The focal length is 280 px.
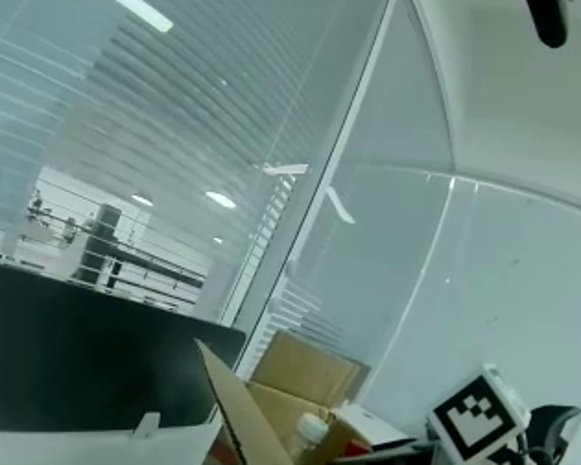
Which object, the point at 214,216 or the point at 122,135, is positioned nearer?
the point at 122,135

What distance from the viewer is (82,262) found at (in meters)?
0.342

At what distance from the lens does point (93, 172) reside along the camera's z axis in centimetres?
35.0

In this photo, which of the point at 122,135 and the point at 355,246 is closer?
the point at 122,135

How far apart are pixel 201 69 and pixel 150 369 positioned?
0.515m

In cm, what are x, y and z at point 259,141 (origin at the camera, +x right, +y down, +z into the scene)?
(-5.7, -18.2, 57.4)

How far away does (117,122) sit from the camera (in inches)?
14.52

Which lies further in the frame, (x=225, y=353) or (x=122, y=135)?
(x=225, y=353)

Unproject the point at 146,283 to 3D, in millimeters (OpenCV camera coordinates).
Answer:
(-244, 78, 430)

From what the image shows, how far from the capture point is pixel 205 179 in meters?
0.499

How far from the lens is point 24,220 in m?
0.277

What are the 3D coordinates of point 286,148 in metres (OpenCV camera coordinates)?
(-0.004, -0.182, 0.634)

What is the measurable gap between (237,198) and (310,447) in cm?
45.2

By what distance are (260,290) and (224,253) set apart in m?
0.142

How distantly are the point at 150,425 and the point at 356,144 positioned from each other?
95.8cm

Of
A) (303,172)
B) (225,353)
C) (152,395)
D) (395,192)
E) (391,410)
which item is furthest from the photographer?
(391,410)

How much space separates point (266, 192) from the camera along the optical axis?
615mm

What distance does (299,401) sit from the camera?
39.3cm

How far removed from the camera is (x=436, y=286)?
164.4 cm

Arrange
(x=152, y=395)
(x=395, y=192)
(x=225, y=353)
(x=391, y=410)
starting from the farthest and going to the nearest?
(x=391, y=410)
(x=395, y=192)
(x=225, y=353)
(x=152, y=395)

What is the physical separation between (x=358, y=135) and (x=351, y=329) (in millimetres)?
737

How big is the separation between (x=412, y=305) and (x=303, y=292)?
3.580 ft

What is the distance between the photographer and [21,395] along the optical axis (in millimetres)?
201
